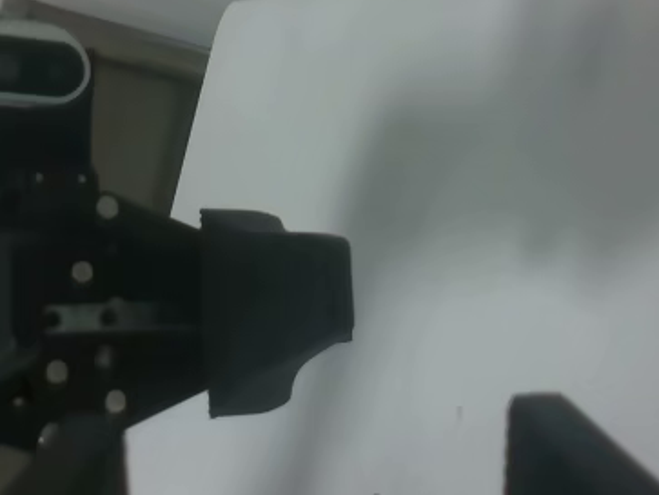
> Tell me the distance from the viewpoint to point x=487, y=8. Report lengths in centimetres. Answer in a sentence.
The depth at point x=487, y=8 is 42.0 cm.
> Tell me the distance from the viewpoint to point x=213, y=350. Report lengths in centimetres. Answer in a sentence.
The depth at point x=213, y=350 is 24.2 cm.
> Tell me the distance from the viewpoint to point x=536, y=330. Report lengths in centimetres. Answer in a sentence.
The depth at point x=536, y=330 is 34.5 cm.
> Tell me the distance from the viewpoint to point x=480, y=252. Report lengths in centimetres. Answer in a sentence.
The depth at point x=480, y=252 is 38.5 cm.
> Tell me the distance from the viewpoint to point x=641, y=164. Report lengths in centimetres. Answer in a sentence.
The depth at point x=641, y=164 is 31.6 cm.
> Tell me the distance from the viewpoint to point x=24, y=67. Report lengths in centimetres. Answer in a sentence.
The depth at point x=24, y=67 is 20.8 cm.
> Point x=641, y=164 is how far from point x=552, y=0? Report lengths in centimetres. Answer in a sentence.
A straight line from point x=552, y=0 to point x=641, y=164 would be 8.7 cm long.
